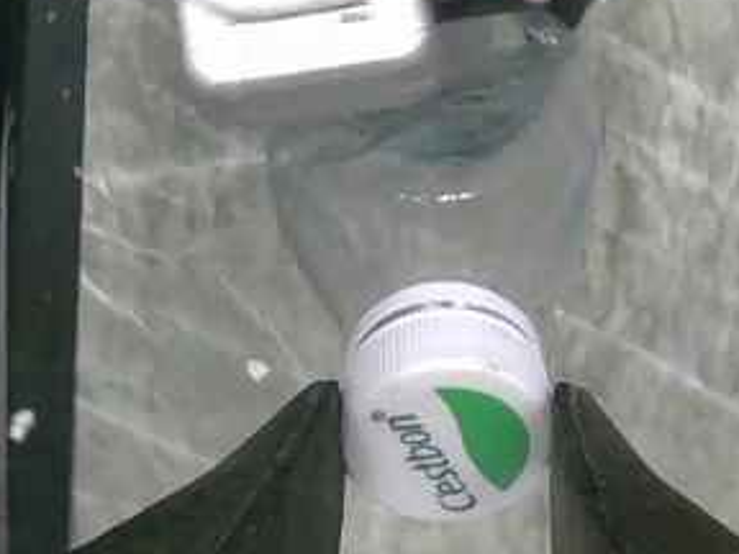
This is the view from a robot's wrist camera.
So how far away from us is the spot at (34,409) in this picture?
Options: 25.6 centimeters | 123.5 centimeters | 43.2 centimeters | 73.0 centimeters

43.2 centimeters

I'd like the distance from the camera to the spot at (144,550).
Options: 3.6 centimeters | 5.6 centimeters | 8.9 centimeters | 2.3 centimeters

8.9 centimeters

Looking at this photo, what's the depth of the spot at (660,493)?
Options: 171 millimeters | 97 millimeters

97 millimeters

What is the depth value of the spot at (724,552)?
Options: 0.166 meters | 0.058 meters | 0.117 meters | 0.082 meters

0.082 meters

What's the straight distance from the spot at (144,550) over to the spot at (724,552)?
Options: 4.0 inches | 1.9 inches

1.9 inches

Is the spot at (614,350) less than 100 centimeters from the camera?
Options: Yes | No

Yes

